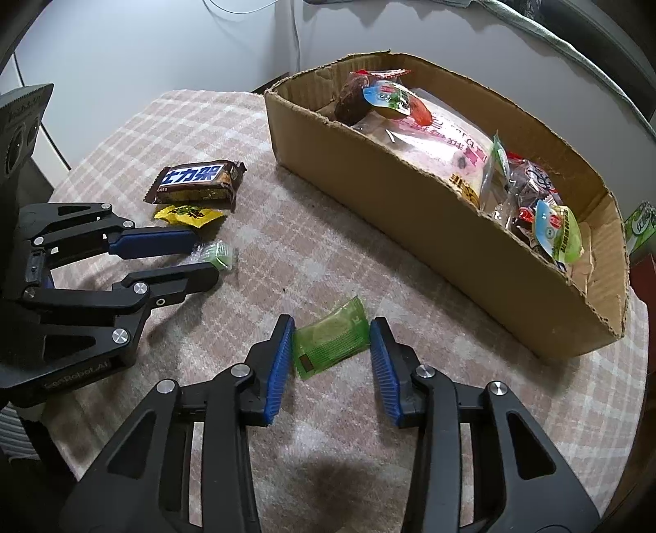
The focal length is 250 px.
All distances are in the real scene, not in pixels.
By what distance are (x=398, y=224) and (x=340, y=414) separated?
0.334 ft

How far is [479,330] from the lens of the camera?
0.123 m

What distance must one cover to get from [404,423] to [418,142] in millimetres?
146

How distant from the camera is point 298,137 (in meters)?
0.135

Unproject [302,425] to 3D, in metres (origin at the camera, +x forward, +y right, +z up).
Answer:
(0.102, -0.013, -0.079)

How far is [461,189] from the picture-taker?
116 mm

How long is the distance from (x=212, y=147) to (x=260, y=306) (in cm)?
16.1

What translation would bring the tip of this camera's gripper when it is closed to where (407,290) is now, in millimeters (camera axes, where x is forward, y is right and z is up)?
(7, 43, 19)

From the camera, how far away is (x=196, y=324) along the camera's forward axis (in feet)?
0.409

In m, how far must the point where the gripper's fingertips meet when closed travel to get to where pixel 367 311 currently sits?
0.022

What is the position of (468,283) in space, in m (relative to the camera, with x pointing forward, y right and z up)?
(0.122, 0.075, -0.013)

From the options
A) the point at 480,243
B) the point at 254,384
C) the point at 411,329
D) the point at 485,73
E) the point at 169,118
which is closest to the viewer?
the point at 254,384

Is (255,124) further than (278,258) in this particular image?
Yes

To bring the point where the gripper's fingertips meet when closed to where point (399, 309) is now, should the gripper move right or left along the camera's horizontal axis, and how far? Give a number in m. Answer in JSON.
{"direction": "right", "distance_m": 0.037}

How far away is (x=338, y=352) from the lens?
0.118m

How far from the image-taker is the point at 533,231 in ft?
0.366

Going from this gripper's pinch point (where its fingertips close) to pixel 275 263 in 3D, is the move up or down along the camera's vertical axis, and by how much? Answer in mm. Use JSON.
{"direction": "up", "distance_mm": 34}

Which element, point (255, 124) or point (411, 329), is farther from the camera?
point (255, 124)

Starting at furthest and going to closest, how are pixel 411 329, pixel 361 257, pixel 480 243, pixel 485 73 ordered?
pixel 485 73 > pixel 361 257 > pixel 411 329 > pixel 480 243

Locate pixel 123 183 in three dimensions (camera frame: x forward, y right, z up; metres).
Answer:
(0.185, -0.207, 0.076)

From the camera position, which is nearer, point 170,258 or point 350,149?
point 350,149

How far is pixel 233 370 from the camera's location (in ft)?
0.250

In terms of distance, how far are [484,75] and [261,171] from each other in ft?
1.776

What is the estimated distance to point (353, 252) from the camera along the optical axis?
0.148 m

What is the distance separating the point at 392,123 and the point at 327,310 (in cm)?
11.9

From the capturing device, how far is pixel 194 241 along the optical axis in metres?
0.146

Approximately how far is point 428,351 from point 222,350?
10.8cm
